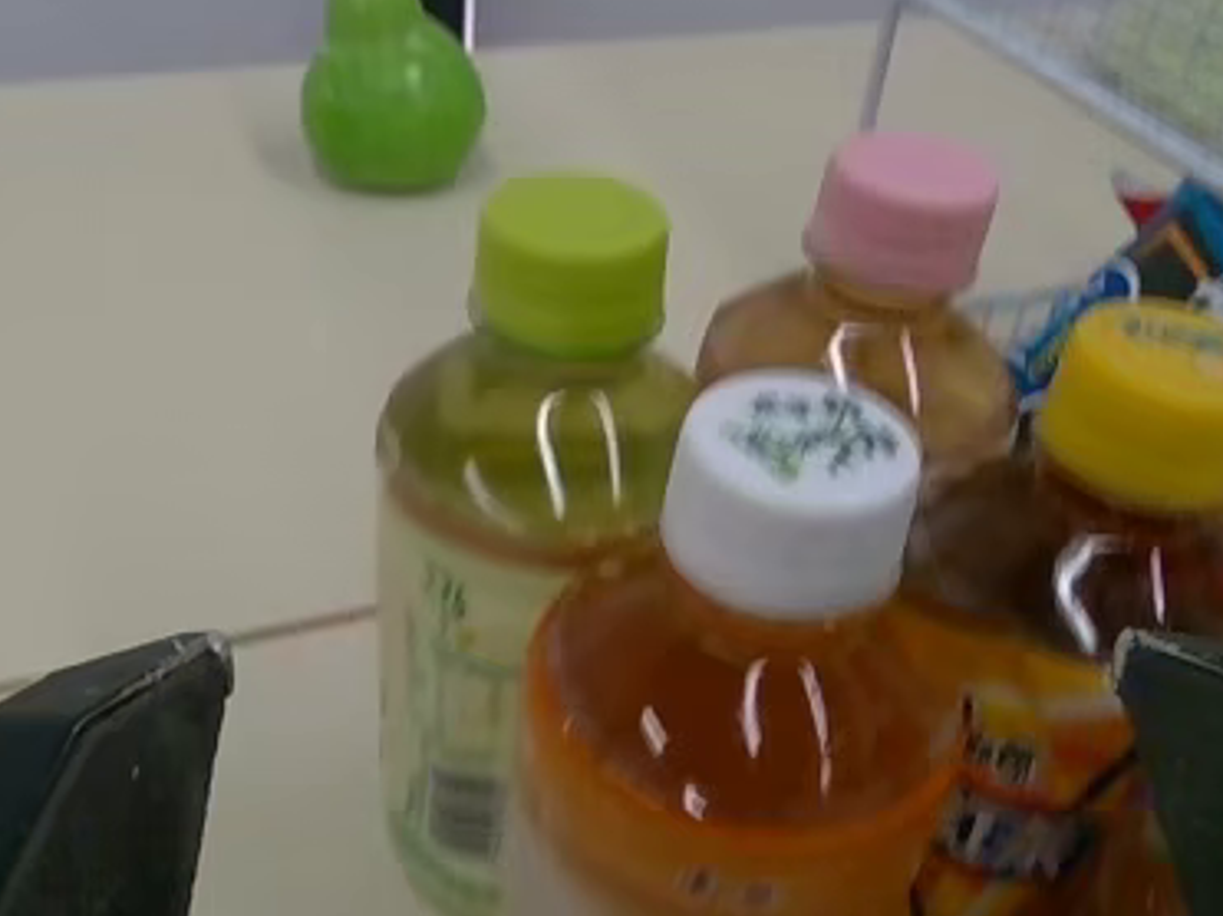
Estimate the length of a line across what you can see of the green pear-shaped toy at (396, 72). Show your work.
Actual span ≈ 6.6 cm
Endpoints: (308, 72), (476, 72)
Apparent span = 476 - 308 = 168 px
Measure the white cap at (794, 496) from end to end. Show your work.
Actual span ≈ 2.8 cm
Endpoints: (675, 470), (906, 521)
Apparent span = √((906 - 675)² + (521 - 470)²) = 237 px
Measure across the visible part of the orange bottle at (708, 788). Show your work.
Actual span ≈ 5.6 cm
Endpoints: (520, 763), (932, 818)
Apparent span = √((932 - 520)² + (818 - 763)²) = 416 px
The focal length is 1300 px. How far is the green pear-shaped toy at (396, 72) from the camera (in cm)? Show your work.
Distance from the camera = focal length · actual span / apparent span = 1300 · 6.6 / 168 = 51.1 cm
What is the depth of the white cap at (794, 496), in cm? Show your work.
Distance from the camera = focal length · actual span / apparent span = 1300 · 2.8 / 237 = 15.4 cm
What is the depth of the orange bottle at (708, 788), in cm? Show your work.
Distance from the camera = focal length · actual span / apparent span = 1300 · 5.6 / 416 = 17.5 cm
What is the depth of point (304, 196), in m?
0.52
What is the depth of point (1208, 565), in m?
0.18
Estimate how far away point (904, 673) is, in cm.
17.3
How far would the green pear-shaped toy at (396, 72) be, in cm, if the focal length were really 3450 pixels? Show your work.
Distance from the camera = focal length · actual span / apparent span = 3450 · 6.6 / 168 = 135.5 cm
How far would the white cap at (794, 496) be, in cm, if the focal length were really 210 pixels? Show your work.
Distance from the camera = focal length · actual span / apparent span = 210 · 2.8 / 237 = 2.5 cm
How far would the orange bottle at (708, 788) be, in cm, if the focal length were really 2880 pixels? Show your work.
Distance from the camera = focal length · actual span / apparent span = 2880 · 5.6 / 416 = 38.8 cm
